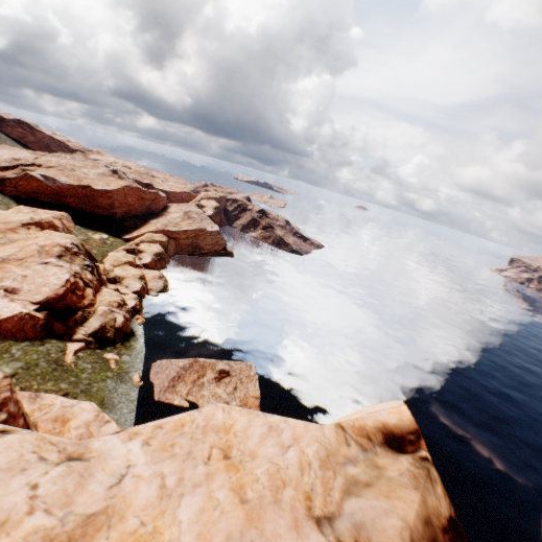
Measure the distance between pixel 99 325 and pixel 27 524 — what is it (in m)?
37.3

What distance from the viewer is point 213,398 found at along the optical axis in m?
39.1

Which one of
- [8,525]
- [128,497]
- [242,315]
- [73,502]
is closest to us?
[8,525]

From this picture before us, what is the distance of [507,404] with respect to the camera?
57.8m

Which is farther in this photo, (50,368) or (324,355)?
(324,355)

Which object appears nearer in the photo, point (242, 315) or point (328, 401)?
point (328, 401)

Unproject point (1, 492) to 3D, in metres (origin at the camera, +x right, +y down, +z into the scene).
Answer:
(-5.57, 4.57, 6.91)

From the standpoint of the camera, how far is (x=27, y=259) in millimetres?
42126

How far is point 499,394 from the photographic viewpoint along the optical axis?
198 feet

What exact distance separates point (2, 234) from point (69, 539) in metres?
56.0

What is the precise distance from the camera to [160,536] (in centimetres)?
763

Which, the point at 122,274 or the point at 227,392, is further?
the point at 122,274

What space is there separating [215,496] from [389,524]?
5.21m

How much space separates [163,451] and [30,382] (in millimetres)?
28439

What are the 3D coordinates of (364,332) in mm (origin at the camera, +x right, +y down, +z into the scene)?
(18946, 12500, 68505)

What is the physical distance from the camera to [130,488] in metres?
8.56

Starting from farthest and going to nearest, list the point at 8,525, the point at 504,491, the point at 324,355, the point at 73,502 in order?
1. the point at 324,355
2. the point at 504,491
3. the point at 73,502
4. the point at 8,525

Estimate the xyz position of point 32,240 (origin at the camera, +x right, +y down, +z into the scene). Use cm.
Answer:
(-3300, -416, 4545)

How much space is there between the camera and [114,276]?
53.4 m

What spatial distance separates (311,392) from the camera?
46.1m

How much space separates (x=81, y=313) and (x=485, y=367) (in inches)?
2907

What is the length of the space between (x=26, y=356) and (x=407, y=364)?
56848mm

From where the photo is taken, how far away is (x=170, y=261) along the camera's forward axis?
245ft
